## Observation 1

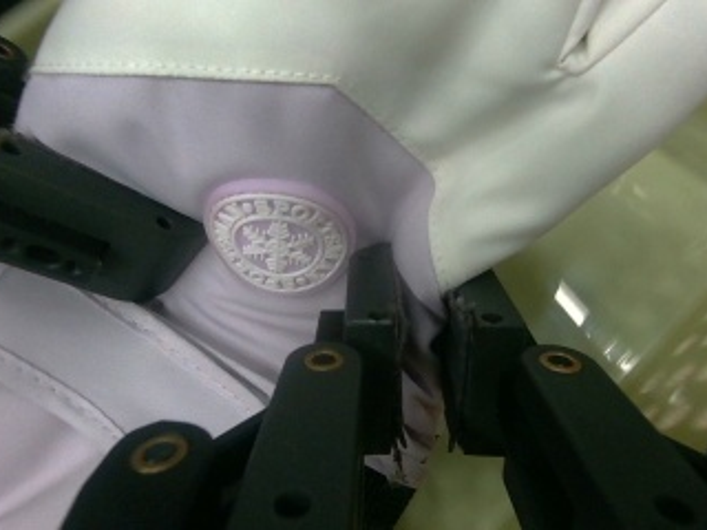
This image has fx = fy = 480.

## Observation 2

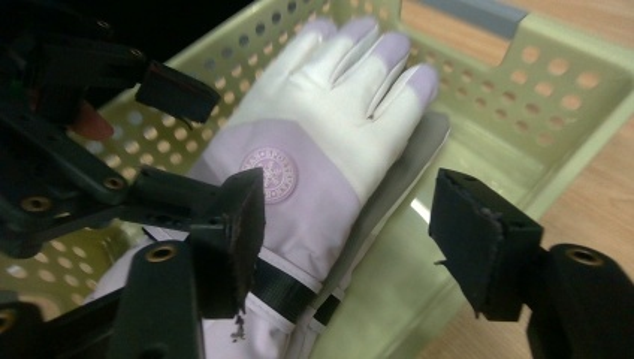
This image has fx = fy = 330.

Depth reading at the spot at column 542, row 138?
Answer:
19.9 cm
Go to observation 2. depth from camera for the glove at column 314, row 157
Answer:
17.0 cm
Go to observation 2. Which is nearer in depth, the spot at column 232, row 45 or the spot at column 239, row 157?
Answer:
the spot at column 239, row 157
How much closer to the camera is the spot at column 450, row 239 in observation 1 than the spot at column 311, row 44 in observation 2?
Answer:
12.6 cm
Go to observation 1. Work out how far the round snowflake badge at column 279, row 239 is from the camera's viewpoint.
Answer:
9.1 cm
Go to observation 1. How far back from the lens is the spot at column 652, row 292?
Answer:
16.2 cm
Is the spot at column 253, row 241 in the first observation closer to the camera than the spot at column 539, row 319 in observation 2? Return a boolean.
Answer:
false
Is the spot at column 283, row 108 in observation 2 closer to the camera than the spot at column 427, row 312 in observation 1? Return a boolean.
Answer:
false
